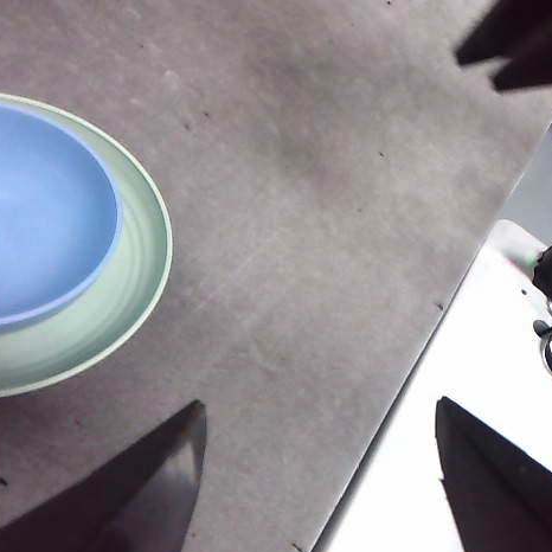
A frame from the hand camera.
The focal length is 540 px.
Is the pixel column number of the green plate at pixel (31, 358) lower than that of the image's centre column?
Answer: yes
Could the gripper sweep through the whole right half of the photo and hit the part of the green plate at pixel (31, 358)?
Answer: no
